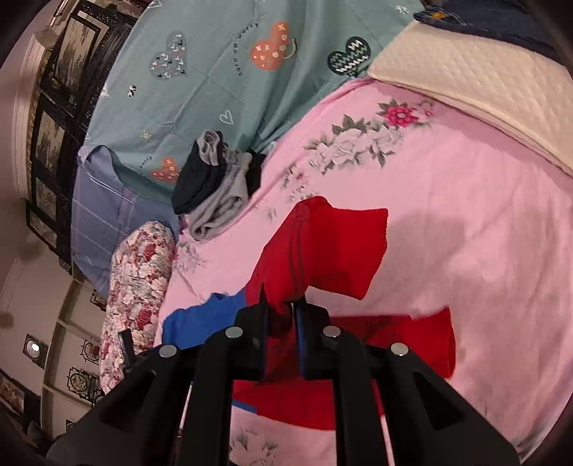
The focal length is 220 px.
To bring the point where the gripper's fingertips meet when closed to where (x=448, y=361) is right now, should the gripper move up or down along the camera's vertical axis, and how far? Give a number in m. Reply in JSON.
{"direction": "down", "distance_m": 0.073}

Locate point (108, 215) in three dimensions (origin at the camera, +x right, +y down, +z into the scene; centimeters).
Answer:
(-93.4, -9.7, 89.8)

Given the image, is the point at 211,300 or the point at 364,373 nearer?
the point at 364,373

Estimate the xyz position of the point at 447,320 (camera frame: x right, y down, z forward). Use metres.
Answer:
(0.148, 0.078, 0.149)

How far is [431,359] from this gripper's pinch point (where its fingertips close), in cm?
14.4

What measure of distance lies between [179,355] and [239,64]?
0.679m

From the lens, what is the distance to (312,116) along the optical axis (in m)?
0.523

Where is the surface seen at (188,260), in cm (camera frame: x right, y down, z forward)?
(-32.9, 9.0, 71.1)

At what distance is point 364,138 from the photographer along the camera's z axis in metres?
0.386

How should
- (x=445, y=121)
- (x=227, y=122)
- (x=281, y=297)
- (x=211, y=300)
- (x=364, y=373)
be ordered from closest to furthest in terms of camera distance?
(x=364, y=373) → (x=281, y=297) → (x=445, y=121) → (x=211, y=300) → (x=227, y=122)

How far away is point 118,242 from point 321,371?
4.584 feet

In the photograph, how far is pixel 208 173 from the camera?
52.4 centimetres

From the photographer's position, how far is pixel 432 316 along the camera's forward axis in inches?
6.44

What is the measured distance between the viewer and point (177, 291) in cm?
67.1

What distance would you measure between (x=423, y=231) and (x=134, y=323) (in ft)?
2.842

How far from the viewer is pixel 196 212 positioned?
59.5 centimetres

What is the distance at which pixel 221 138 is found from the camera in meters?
0.565

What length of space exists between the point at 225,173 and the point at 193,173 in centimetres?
10.9

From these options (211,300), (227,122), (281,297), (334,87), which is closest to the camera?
(281,297)

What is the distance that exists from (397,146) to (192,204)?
20.92 inches

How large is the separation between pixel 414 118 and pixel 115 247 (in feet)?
5.014

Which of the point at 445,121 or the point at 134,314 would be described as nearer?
the point at 445,121

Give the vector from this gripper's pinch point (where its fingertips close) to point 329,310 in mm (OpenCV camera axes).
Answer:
(56, 59, 134)

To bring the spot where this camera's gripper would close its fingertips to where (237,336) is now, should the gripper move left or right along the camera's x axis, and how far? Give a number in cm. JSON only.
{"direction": "left", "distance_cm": 1.9}

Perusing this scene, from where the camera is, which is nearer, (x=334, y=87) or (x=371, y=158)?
(x=371, y=158)

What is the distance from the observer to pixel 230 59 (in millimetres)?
469

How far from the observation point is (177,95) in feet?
1.761
